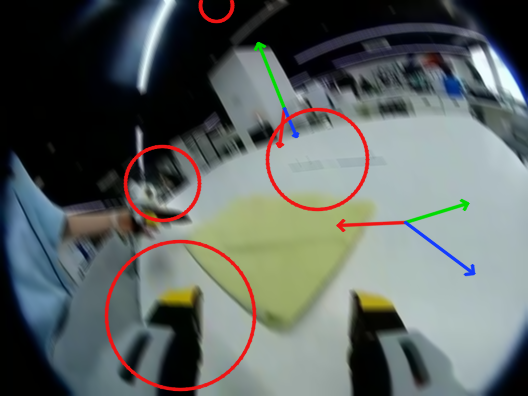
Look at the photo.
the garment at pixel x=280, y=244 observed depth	25.0cm
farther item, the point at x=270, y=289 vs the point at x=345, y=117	the point at x=345, y=117
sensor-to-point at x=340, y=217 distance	23.6cm
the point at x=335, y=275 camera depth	16.9cm
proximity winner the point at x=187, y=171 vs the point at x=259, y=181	the point at x=259, y=181
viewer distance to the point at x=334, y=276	16.7cm
